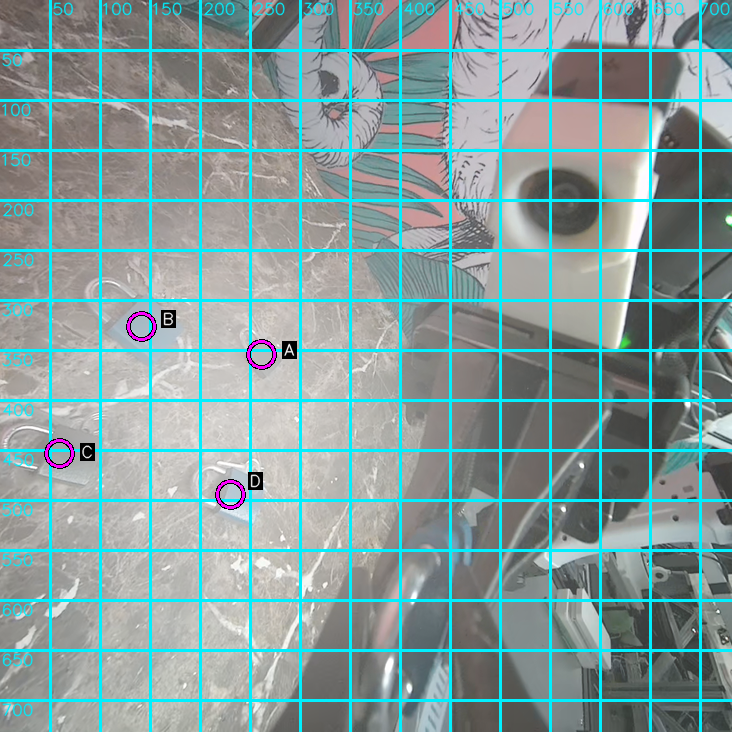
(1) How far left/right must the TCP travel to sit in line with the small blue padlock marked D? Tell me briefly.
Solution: Should be 14.2 centimetres left.
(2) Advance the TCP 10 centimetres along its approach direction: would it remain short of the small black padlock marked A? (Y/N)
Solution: Y.
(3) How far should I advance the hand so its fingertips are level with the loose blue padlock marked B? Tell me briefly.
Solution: 24.5 centimetres forward.
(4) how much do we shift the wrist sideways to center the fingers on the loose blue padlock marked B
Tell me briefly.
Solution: Maybe 20.7 centimetres left.
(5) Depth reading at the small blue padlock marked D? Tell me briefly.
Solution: The depth is 34.4 centimetres.
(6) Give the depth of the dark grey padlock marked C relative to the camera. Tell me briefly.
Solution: Maybe 26.1 centimetres.
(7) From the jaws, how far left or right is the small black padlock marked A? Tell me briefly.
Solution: 14.4 centimetres left, approximately.
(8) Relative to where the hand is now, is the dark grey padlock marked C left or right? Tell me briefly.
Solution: The answer is left.
